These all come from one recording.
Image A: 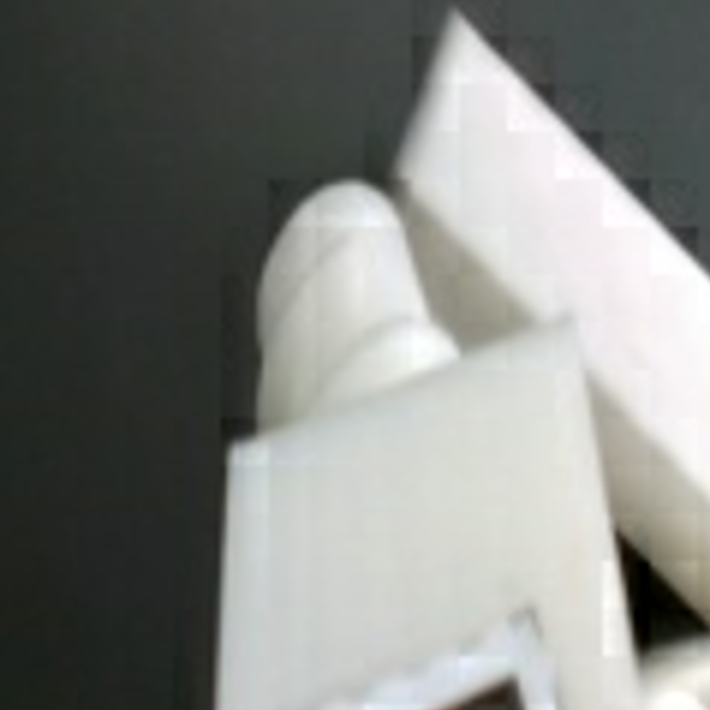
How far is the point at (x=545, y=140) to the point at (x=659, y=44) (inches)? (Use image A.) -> ~2.2 inches
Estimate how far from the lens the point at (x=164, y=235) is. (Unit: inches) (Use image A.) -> ~7.0 inches
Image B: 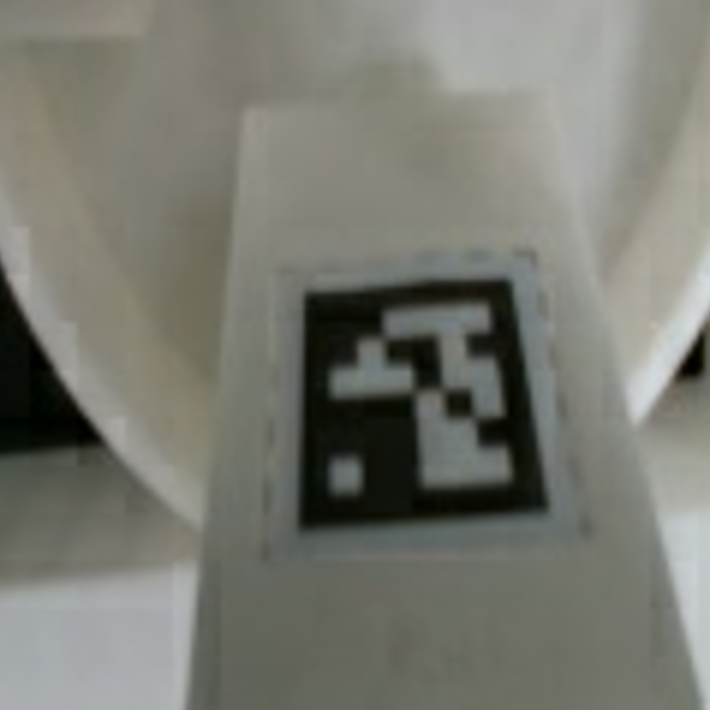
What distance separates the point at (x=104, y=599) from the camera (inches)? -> ~5.2 inches
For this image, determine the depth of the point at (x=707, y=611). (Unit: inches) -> ~5.0 inches
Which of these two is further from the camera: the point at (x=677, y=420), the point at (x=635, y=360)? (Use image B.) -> The point at (x=677, y=420)
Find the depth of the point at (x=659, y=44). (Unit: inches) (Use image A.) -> ~7.9 inches
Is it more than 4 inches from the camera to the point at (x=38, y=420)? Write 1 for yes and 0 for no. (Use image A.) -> 1
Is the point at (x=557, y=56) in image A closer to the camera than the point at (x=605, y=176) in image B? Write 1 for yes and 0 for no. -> 0
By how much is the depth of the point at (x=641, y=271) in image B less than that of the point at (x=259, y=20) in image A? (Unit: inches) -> 2.6 inches
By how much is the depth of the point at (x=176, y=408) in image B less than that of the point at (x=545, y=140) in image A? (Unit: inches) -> 1.3 inches
